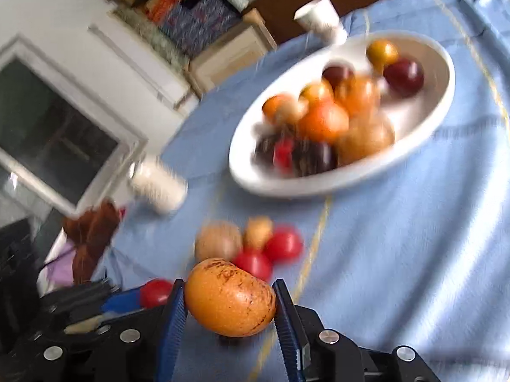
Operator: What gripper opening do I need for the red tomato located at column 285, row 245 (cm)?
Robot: 2.4
